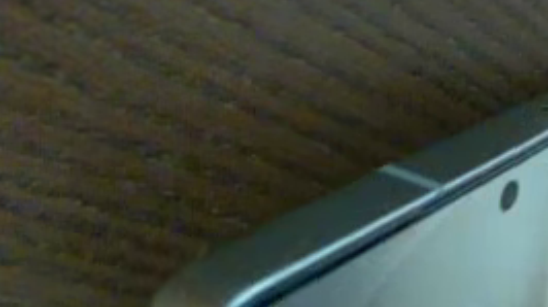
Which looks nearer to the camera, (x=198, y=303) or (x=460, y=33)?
(x=198, y=303)

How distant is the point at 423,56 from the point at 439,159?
0.050 feet

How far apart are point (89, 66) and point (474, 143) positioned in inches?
1.78

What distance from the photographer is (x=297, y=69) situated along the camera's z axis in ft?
0.267

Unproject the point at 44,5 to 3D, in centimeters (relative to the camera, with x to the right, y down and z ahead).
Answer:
(-2.1, -1.4, 7.0)

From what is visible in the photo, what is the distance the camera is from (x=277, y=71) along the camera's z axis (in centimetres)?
8.1

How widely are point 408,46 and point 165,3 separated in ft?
0.101

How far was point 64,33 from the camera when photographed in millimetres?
71

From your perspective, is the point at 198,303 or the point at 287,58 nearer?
the point at 198,303

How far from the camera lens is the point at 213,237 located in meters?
0.085

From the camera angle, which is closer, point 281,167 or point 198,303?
point 198,303

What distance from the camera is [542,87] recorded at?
0.096 m

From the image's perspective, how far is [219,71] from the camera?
7.8cm

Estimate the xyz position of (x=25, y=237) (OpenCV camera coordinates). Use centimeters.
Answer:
(-2.6, 0.9, 7.7)

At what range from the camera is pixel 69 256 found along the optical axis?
7.9cm

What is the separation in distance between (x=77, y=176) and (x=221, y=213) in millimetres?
17

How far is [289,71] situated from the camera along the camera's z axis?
0.266ft

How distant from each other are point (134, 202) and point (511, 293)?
49mm

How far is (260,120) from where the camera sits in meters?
0.082

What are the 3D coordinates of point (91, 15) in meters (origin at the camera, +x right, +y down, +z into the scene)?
(-0.018, -0.013, 0.072)
